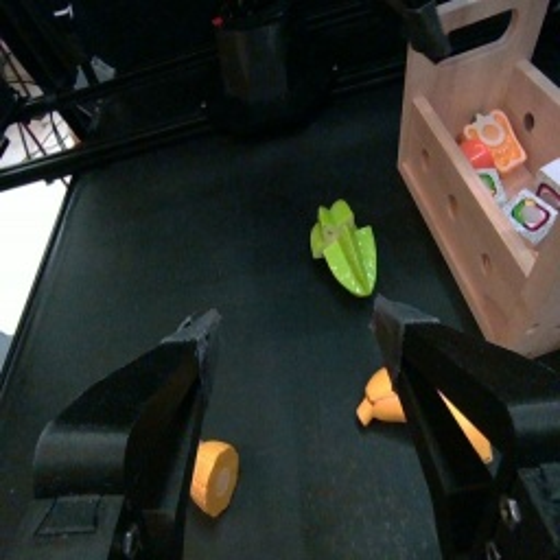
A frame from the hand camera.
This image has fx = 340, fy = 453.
I'm trying to figure out if the spot at x=368, y=149 or the table at x=197, y=285 is closer to the camera. Which?
Answer: table at x=197, y=285
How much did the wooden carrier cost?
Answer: Can't tell from the photo.
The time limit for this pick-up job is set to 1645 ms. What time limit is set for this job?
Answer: 1645 ms
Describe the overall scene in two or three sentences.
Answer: Two black gripper fingers reach over a dark work surface with a few green and orange toy-like objects on it. A light wooden carrier with a handle stands on the right, holding several small colourful items. Black rails and other equipment run along the back.
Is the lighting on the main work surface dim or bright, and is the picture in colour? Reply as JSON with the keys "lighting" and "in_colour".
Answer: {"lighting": "dim", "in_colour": true}
